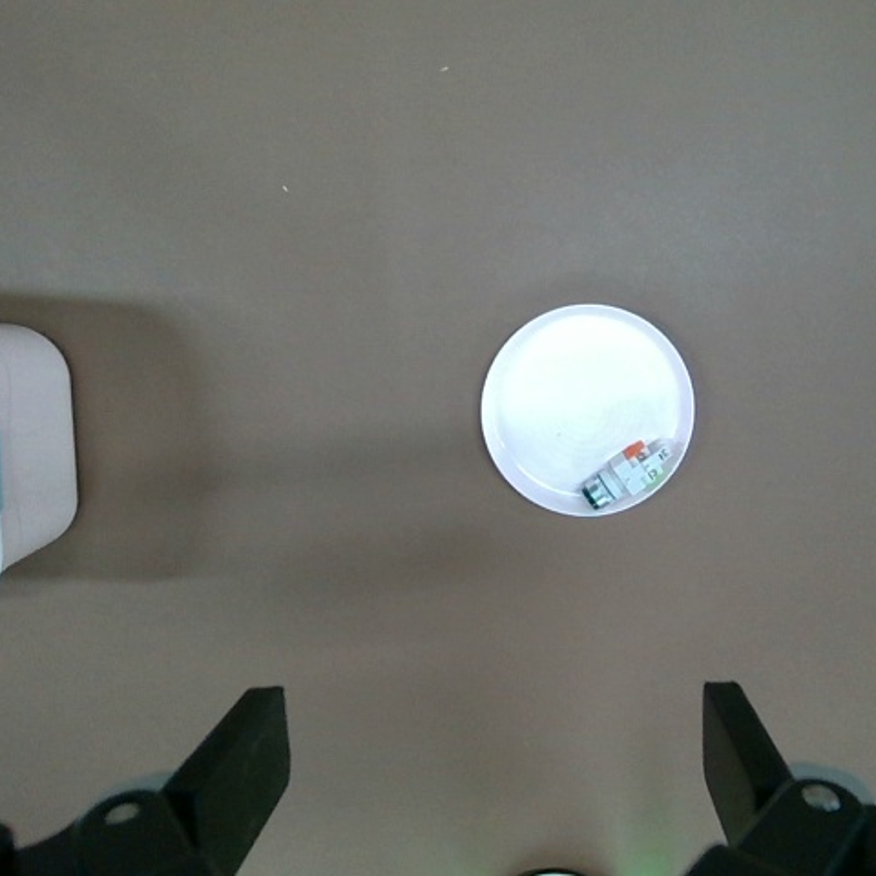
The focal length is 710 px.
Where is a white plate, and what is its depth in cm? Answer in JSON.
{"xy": [568, 391], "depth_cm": 61.9}
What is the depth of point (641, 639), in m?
0.659
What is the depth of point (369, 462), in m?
0.633
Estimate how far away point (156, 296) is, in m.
0.610
